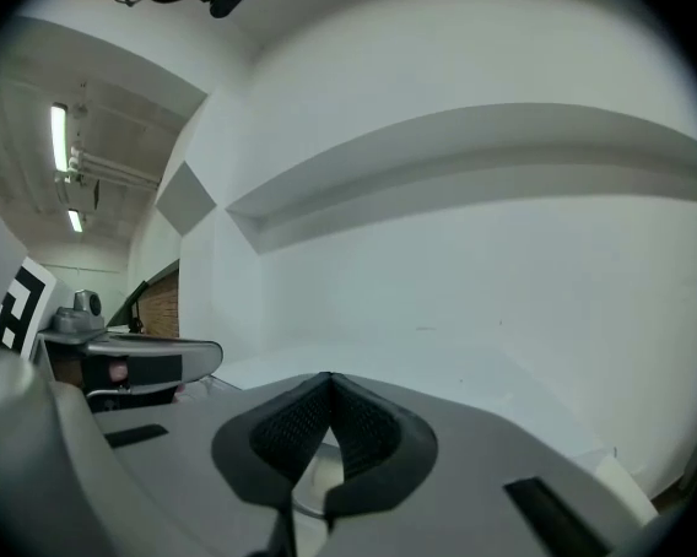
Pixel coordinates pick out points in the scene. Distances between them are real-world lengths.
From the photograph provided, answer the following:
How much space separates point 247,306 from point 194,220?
0.45m

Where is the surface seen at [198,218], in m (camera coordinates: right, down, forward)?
(-0.623, -0.252, 0.618)

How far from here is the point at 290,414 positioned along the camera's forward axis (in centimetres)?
6.5

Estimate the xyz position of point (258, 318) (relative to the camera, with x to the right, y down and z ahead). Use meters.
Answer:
(-0.348, 0.155, 0.662)

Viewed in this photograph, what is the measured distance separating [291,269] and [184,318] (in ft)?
1.76

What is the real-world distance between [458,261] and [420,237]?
11.2 centimetres

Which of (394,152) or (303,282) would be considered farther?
(303,282)

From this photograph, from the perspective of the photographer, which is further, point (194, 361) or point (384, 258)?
point (384, 258)

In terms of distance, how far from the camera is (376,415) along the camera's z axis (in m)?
0.07

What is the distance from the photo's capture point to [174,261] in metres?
0.90

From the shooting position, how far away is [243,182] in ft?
1.78

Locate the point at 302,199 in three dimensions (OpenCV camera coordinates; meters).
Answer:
(-0.162, -0.283, 0.618)

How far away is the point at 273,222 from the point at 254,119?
1.531 feet

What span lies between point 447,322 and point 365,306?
21.3cm

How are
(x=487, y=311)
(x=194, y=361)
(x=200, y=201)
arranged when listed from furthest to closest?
(x=200, y=201) > (x=487, y=311) > (x=194, y=361)

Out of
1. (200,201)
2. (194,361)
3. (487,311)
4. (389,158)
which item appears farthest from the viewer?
(200,201)

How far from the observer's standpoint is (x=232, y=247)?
60.1 centimetres

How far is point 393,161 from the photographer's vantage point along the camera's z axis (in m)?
0.47

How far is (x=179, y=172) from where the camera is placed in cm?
46.9

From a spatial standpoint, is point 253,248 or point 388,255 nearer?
point 388,255

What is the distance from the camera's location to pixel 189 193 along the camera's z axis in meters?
0.53

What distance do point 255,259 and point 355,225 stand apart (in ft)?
1.41

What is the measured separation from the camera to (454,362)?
385 millimetres
